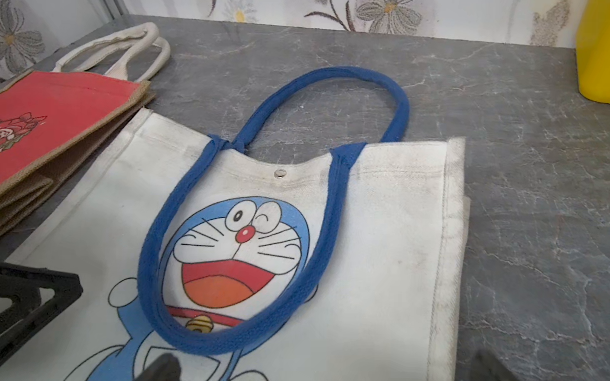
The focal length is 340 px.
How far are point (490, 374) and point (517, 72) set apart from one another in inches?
16.38

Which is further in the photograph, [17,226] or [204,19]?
[204,19]

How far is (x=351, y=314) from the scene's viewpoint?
0.224 meters

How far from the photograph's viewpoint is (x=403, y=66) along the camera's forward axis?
44.1 cm

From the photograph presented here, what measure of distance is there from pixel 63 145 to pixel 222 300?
0.260m

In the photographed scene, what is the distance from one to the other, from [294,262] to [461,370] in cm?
12.5

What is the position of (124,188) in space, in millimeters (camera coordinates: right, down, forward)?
(-184, -2, 353)

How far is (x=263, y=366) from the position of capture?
0.218m

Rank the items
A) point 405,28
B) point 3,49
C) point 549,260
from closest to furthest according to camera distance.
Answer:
point 549,260
point 405,28
point 3,49

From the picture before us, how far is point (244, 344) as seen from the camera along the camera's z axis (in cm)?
21.8

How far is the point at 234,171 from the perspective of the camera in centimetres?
33.4

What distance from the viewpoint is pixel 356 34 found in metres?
0.521

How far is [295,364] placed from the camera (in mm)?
215

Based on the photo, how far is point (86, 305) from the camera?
26.6 centimetres

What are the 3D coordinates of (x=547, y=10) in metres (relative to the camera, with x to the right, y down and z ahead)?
(0.318, -0.220, 0.425)

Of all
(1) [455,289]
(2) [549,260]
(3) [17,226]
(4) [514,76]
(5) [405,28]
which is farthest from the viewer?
(5) [405,28]

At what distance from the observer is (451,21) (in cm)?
48.3

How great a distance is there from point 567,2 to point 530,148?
240 mm

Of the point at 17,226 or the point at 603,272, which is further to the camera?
the point at 17,226

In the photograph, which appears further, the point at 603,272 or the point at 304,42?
the point at 304,42

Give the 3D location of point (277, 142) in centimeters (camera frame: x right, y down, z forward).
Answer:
(-2.9, -5.0, 37.2)

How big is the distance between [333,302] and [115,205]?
0.782 ft

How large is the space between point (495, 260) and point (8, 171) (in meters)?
0.449
